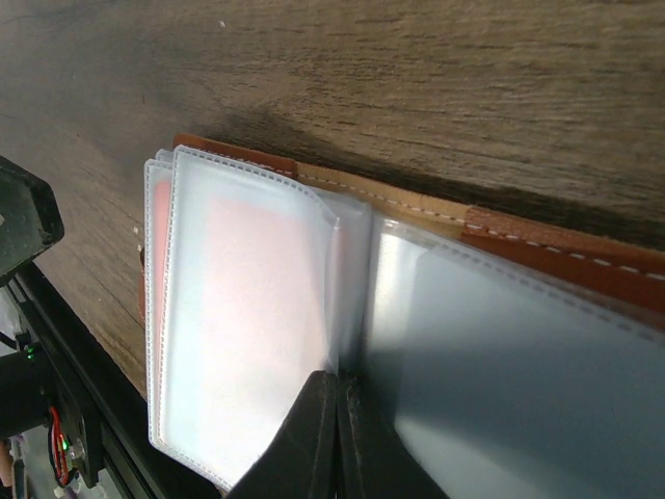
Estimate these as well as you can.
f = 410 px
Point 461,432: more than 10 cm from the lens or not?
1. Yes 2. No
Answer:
2. No
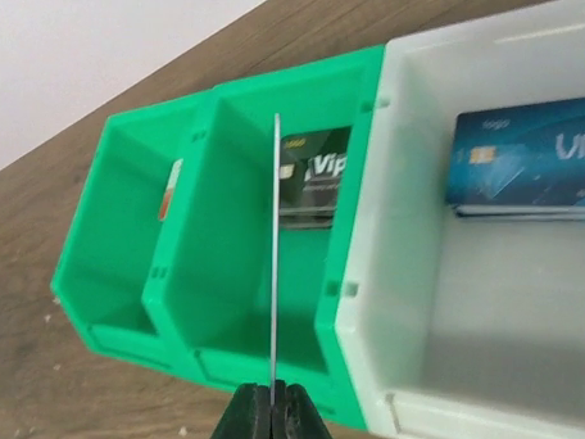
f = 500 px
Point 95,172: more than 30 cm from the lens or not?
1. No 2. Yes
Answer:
2. Yes
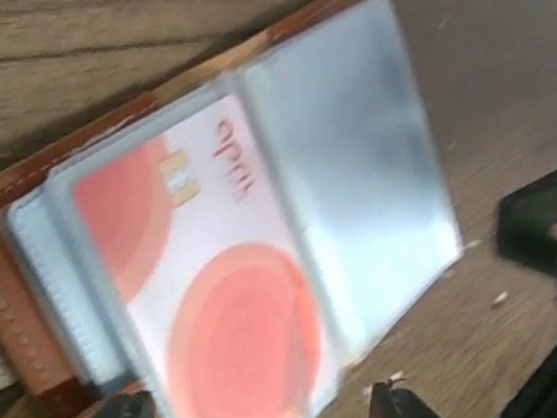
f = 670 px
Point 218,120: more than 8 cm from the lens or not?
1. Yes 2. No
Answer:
1. Yes
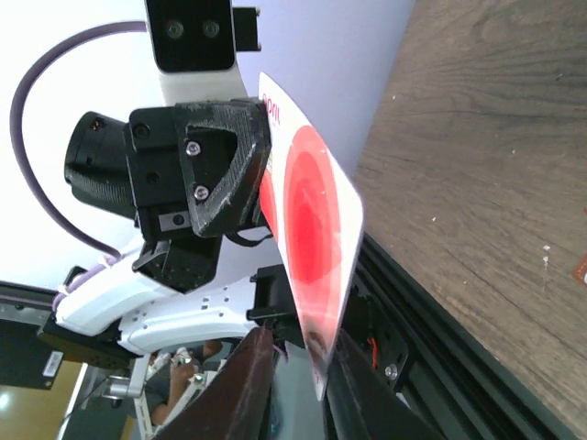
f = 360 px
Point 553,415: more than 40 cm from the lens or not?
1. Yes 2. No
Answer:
2. No
